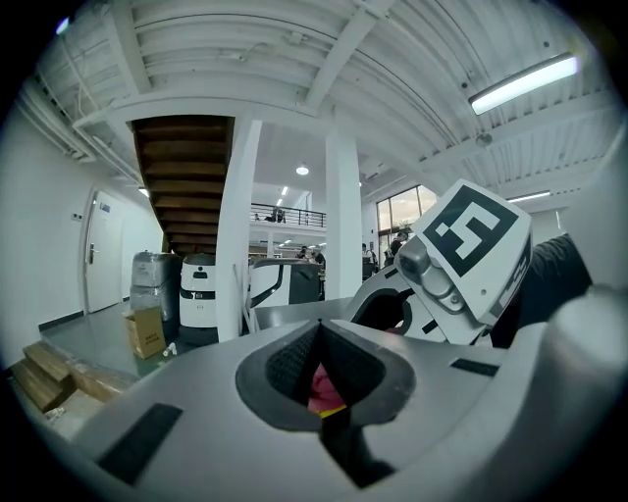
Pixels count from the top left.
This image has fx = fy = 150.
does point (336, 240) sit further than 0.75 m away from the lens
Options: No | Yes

Yes

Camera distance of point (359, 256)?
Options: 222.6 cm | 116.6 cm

116.6 cm

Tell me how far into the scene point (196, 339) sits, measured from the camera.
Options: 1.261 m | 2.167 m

1.261 m

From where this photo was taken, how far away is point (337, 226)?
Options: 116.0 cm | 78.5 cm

116.0 cm

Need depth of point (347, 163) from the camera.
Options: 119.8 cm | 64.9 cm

119.8 cm

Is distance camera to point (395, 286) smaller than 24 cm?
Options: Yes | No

Yes

